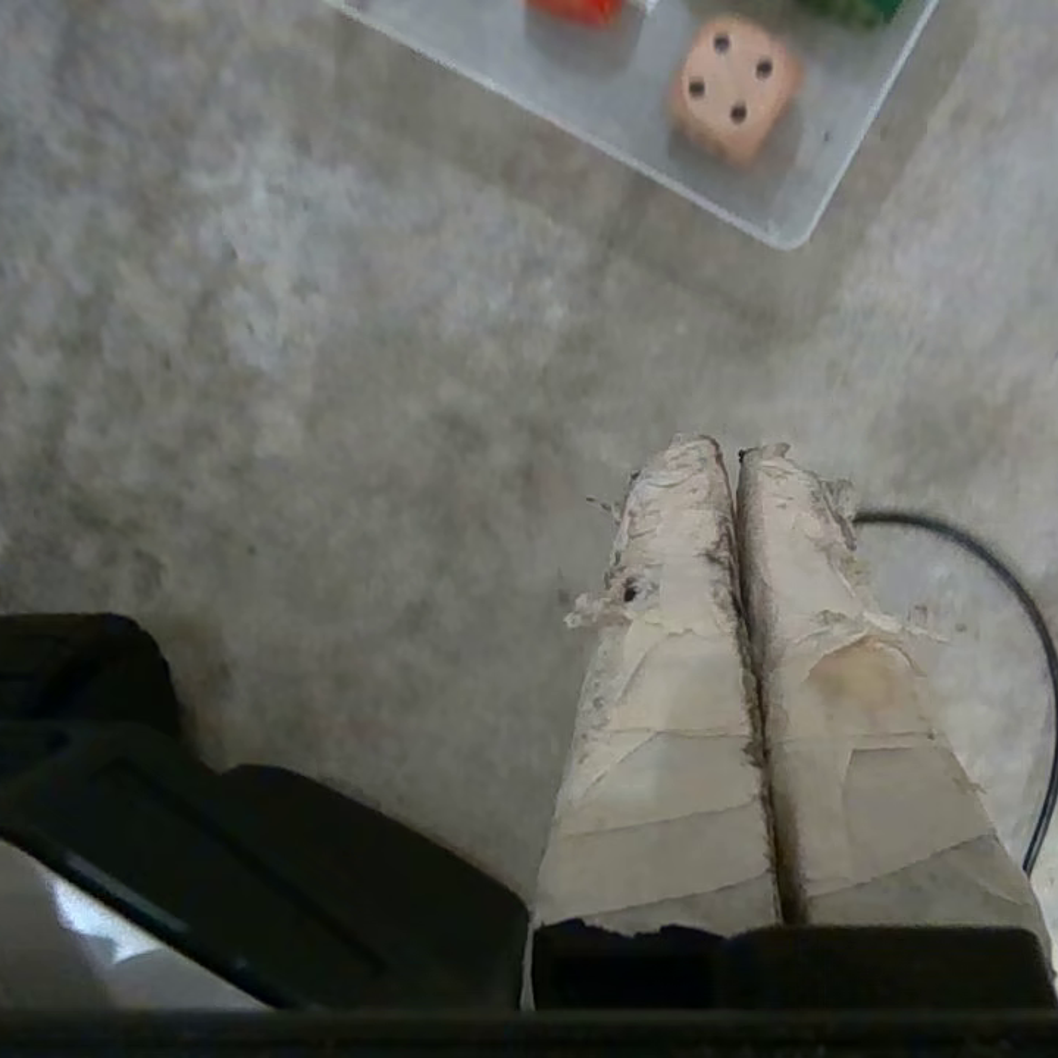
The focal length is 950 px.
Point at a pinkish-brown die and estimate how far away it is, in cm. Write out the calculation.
Location: (739, 75)
Endpoints: (686, 57), (779, 118)
Span in pixels = √((779 − 686)² + (118 − 57)²) = 111 px
Physical span ≈ 4.7 cm
Distance = focal length × physical span ÷ span in pixels = 950 × 4.7 ÷ 111 = 40.2 cm
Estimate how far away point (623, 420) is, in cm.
49.2
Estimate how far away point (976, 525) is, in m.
0.49
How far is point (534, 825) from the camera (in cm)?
54.2
